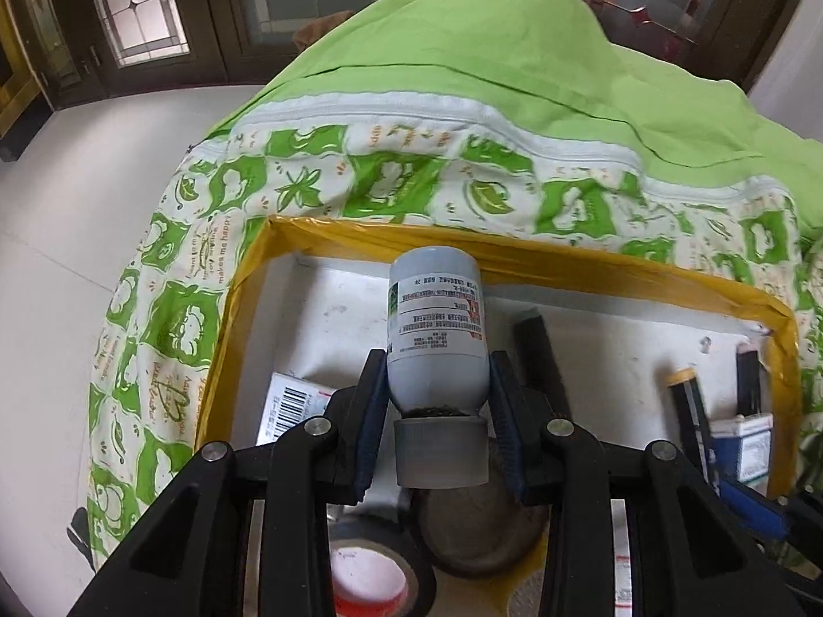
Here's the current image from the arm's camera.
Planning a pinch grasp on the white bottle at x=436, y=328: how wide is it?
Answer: roughly 3.1 centimetres
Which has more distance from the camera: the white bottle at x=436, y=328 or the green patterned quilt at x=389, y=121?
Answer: the green patterned quilt
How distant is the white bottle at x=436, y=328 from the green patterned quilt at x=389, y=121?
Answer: roughly 9.5 centimetres
